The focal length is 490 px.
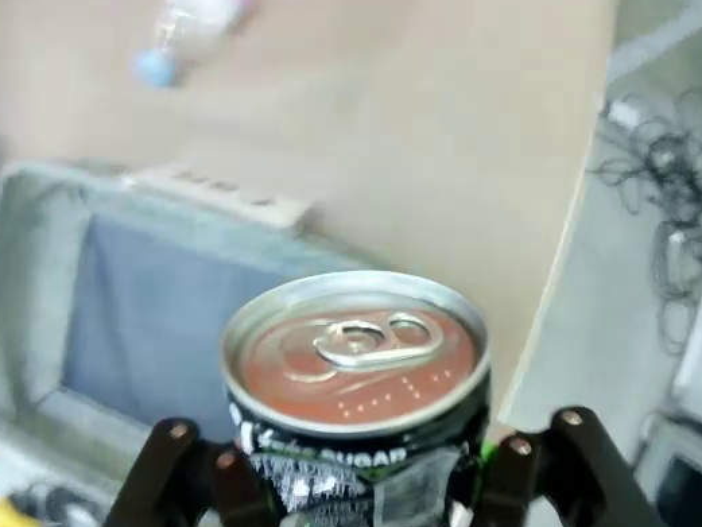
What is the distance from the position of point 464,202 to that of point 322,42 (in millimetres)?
165

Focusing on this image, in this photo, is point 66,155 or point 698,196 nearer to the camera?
point 66,155

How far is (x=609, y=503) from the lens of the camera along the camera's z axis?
0.081m

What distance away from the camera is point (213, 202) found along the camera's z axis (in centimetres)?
28.8

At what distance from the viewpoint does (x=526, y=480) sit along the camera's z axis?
90 millimetres

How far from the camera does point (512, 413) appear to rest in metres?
1.248

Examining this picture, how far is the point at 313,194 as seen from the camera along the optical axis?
14.02 inches

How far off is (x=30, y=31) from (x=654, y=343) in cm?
158.1

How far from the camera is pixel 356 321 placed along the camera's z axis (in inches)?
4.80

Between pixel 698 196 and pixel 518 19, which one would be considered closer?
pixel 518 19

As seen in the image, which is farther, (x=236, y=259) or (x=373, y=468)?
(x=236, y=259)

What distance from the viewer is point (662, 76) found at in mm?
1199

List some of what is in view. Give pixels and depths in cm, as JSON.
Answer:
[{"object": "dark can", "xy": [357, 365], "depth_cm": 10.8}]

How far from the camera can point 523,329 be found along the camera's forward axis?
1.180 ft

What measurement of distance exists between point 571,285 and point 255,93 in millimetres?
1127

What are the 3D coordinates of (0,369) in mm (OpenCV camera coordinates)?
(-283, 87, 313)

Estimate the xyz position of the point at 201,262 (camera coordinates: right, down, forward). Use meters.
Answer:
(-0.113, -0.001, 0.354)

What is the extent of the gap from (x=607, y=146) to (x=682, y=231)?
370 mm
